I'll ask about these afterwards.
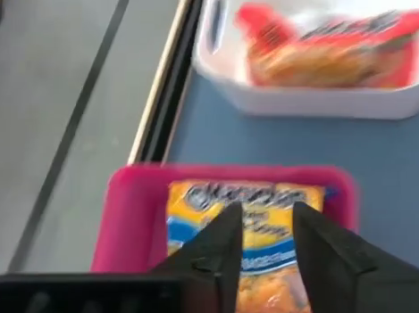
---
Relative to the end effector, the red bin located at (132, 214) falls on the left.
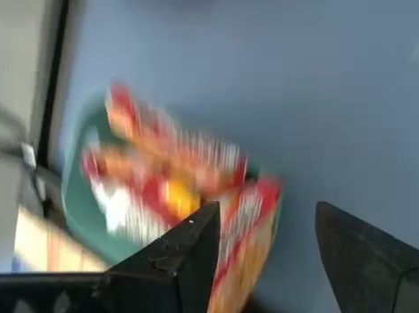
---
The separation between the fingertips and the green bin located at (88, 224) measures 9.5 in.
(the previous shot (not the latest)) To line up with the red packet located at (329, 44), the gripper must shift right.
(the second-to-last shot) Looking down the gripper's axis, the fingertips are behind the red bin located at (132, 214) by 4.7 in.
